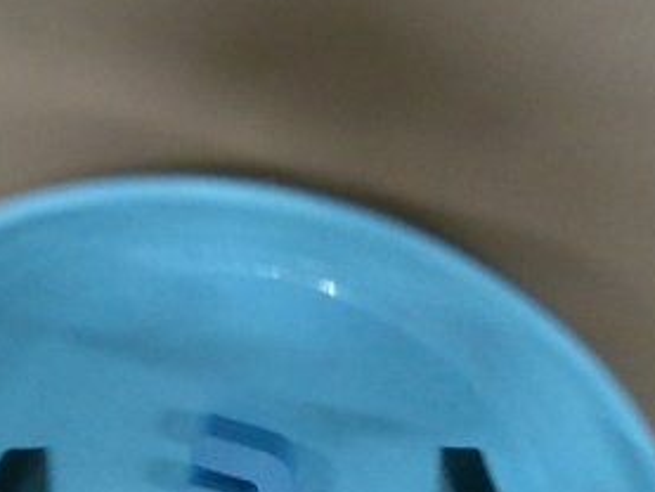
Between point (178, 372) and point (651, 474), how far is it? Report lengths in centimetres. ~10 centimetres.
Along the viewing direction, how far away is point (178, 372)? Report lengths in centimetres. ~20 centimetres.
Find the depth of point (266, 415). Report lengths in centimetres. ~20 centimetres.
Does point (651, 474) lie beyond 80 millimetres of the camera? Yes.
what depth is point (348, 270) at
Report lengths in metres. ~0.18 metres.
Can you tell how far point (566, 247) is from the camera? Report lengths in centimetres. ~18 centimetres.
